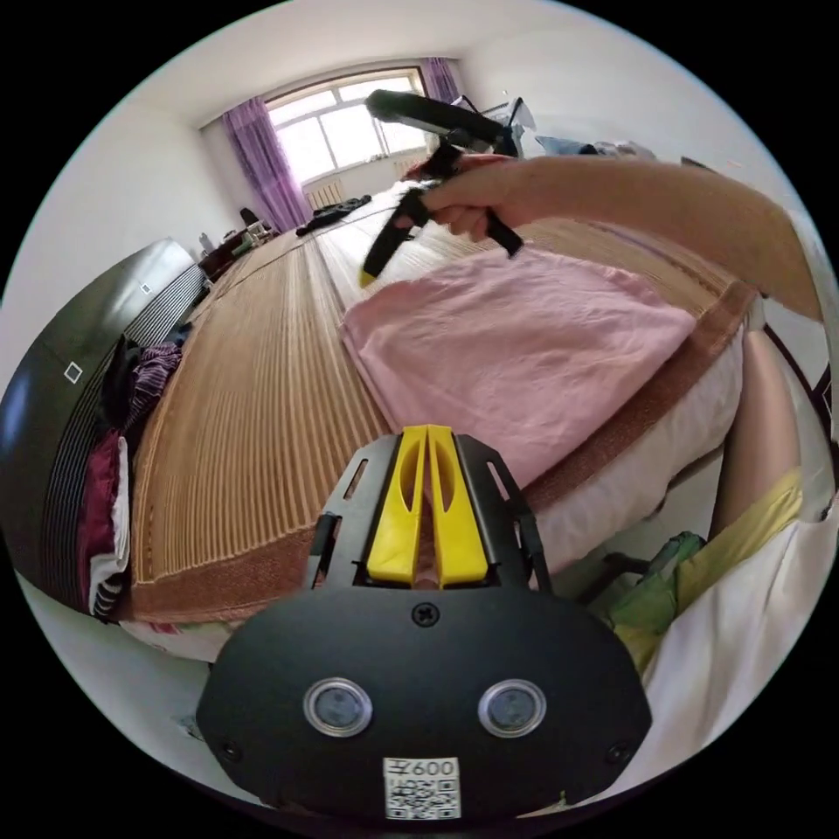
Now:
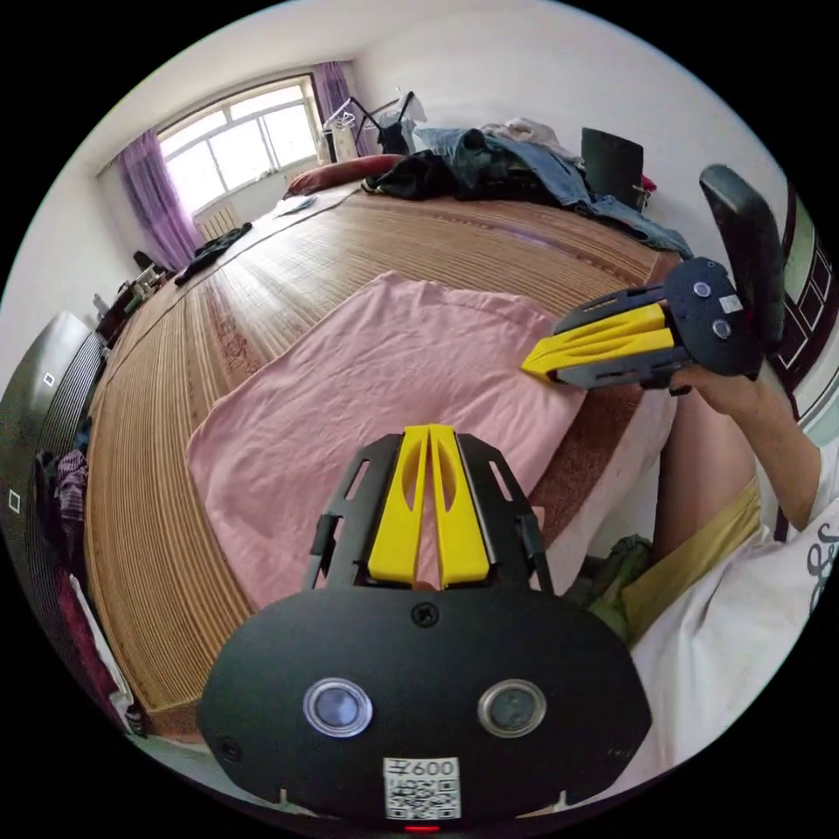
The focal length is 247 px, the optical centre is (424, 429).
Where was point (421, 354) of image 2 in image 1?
[563, 289]
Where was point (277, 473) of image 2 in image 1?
[445, 334]
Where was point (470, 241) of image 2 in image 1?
[587, 236]
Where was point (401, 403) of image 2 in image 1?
[552, 311]
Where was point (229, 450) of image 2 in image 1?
[393, 318]
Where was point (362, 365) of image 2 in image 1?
[518, 286]
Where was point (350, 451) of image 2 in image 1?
[514, 329]
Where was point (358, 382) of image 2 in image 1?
[516, 294]
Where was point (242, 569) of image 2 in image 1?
[389, 399]
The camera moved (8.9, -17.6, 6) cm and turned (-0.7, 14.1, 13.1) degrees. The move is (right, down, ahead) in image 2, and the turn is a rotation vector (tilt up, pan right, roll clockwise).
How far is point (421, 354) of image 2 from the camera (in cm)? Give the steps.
In image 1: (563, 289)
Lens distortion: too large to triangulate
Depth ≈ 31.4 cm
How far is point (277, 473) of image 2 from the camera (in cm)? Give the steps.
In image 1: (445, 334)
Lens distortion: too large to triangulate
Depth ≈ 25.3 cm
